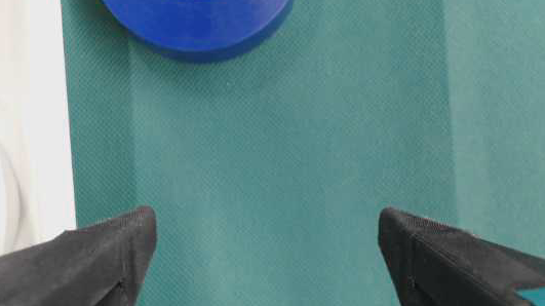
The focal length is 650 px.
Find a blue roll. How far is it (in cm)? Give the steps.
Location: (215, 22)
Endpoints: (109, 8), (289, 8)
Size in the image = 289 − 109 = 180 px
True size ≈ 6.2 cm
Depth = focal length × true size / size in the image = 650 × 6.2 / 180 = 22.4 cm
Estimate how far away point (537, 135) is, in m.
0.24
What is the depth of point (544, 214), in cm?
23.5
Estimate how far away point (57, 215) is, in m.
0.20
